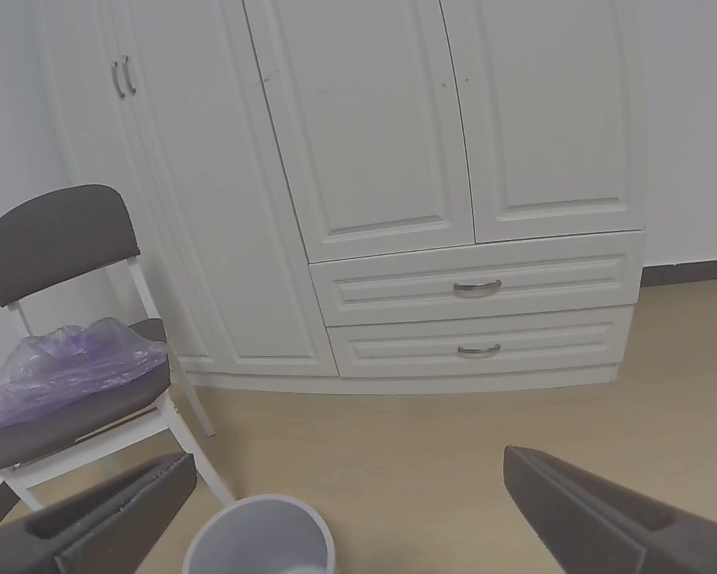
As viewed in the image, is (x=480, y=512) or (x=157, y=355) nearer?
(x=157, y=355)

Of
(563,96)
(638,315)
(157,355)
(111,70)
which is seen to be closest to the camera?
(157,355)

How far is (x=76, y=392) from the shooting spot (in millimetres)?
418

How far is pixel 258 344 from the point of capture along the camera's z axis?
3.267ft

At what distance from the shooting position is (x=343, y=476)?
2.449 ft

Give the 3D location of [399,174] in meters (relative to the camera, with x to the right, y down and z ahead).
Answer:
(0.087, -0.238, 0.691)

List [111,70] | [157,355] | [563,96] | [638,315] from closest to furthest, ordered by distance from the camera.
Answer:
[157,355] < [563,96] < [111,70] < [638,315]

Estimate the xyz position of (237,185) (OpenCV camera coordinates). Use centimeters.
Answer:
(-29.6, -25.1, 77.6)

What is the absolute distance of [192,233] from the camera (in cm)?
86.6

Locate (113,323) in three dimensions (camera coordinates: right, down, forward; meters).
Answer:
(-0.461, 0.069, 0.538)

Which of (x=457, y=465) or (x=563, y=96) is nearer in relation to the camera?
(x=563, y=96)

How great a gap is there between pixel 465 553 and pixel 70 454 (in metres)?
0.730

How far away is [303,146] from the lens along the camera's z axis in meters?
0.704

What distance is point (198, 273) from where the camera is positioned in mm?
923

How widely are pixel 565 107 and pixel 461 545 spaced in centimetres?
87.3

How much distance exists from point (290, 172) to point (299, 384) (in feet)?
2.138

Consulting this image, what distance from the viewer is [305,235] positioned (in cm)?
79.8

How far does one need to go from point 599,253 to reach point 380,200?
50.5cm

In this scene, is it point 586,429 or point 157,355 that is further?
point 586,429

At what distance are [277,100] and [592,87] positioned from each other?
0.655 metres

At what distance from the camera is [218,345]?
1.038 metres

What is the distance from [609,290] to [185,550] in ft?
3.781

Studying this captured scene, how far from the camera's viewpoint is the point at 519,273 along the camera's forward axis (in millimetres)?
718
